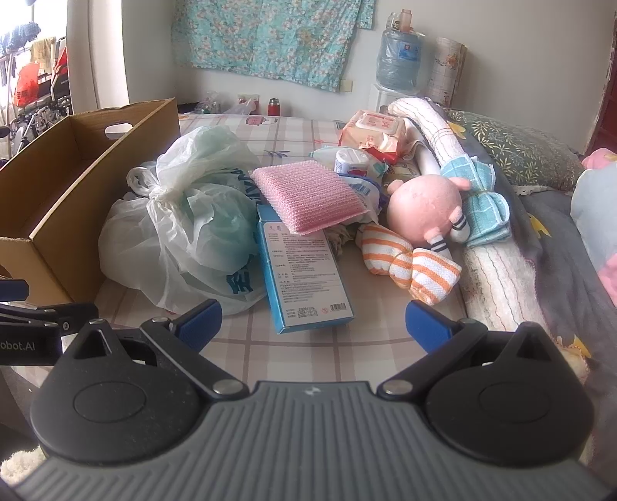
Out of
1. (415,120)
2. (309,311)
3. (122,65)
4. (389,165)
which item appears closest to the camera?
(309,311)

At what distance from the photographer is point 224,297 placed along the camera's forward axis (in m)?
0.271

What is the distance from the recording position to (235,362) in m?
0.244

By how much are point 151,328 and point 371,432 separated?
0.233 feet

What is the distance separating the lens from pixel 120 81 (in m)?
1.258

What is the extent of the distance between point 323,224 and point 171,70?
6.955 feet

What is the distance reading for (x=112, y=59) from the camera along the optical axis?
1149 mm

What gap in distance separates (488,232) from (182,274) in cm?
34.5

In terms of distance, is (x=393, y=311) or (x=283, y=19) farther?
(x=283, y=19)

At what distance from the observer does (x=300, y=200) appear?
11.28 inches

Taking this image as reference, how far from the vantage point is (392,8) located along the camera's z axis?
136.9 centimetres

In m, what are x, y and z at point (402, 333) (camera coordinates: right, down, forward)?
(0.091, 0.099, 0.278)

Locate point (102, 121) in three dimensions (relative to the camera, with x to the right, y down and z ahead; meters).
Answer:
(-0.448, -0.246, 0.457)

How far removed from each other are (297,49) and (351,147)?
1.582 m

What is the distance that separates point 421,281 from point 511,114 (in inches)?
82.52

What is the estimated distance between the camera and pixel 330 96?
187.2 centimetres

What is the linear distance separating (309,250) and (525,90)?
86.71 inches

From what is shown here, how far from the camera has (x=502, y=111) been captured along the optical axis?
1.608 metres

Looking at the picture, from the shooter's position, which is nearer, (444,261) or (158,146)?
(444,261)

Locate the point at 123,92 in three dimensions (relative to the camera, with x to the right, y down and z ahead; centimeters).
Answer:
(-115.2, -87.4, 130.5)

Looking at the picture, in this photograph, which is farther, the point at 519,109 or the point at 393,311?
the point at 519,109

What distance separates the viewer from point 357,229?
357 mm

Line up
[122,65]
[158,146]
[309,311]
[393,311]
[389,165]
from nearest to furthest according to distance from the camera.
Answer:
[309,311], [393,311], [158,146], [389,165], [122,65]
